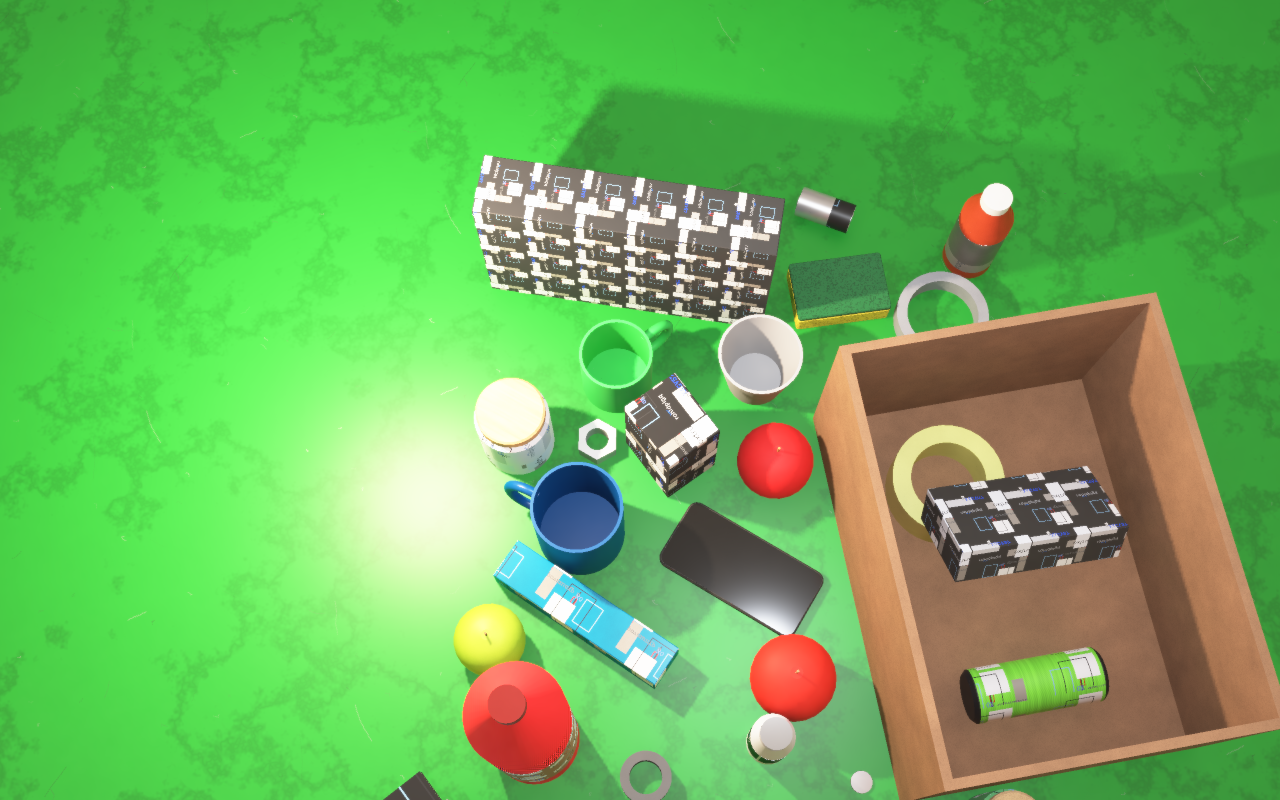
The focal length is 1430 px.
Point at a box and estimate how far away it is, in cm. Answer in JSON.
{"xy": [586, 614], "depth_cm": 141.8}
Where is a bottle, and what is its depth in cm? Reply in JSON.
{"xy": [770, 739], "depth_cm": 131.8}
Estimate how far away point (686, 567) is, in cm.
146.1
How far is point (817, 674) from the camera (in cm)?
136.2
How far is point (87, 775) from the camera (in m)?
1.407
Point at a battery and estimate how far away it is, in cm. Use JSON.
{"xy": [824, 209], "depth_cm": 156.1}
